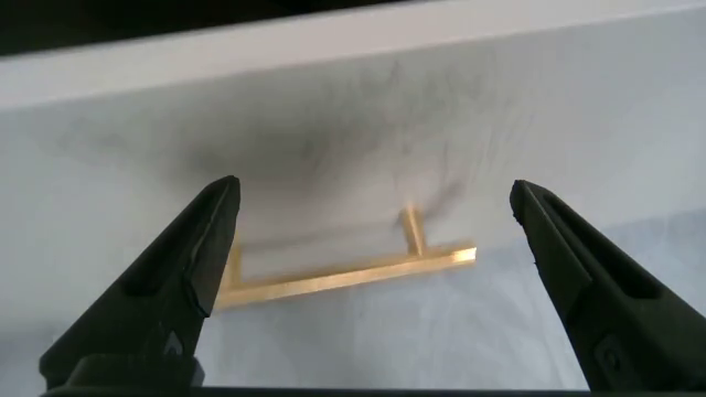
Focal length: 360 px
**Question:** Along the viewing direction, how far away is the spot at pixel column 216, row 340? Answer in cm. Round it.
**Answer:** 63

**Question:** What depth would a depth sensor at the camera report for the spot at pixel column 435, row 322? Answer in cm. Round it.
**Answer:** 60

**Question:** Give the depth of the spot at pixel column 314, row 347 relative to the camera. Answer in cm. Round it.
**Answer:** 61

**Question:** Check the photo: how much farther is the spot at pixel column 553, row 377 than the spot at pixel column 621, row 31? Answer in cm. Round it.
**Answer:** 37

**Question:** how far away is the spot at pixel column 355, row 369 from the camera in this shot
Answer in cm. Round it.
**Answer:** 59

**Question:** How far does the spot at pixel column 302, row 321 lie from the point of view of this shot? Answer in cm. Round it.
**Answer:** 63

